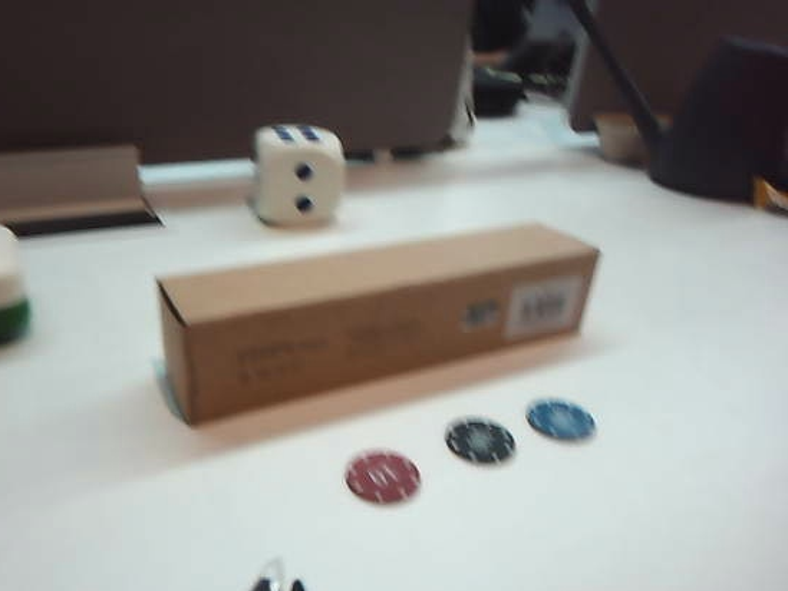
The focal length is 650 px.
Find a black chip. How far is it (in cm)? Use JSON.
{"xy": [482, 441], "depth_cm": 36.5}
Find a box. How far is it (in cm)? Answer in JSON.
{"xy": [372, 317], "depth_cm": 38.6}
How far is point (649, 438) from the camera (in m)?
0.375
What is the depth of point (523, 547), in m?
0.300
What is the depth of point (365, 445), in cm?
35.8
